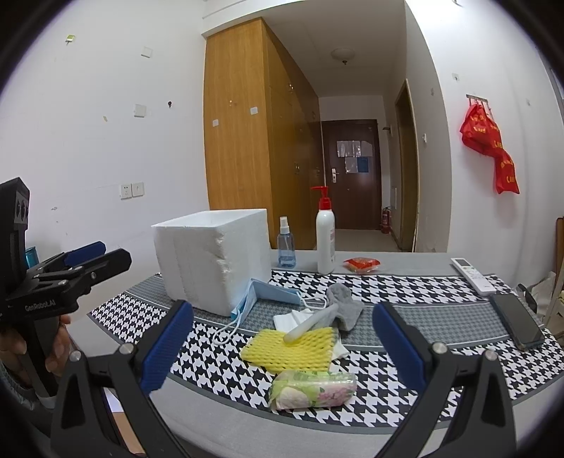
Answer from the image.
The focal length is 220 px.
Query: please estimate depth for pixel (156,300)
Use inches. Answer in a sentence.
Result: Seen from the camera, pixel (156,300) lies at a depth of 15.9in.
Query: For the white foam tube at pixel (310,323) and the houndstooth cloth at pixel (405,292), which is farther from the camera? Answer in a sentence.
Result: Comparing how far the white foam tube at pixel (310,323) and the houndstooth cloth at pixel (405,292) are from the camera, the farther is the houndstooth cloth.
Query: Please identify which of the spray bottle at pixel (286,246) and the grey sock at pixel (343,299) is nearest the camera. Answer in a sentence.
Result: Comparing the spray bottle at pixel (286,246) with the grey sock at pixel (343,299), the nearer to the camera is the grey sock.
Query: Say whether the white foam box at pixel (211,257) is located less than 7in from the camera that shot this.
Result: no
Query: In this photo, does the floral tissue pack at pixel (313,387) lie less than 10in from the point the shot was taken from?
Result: yes
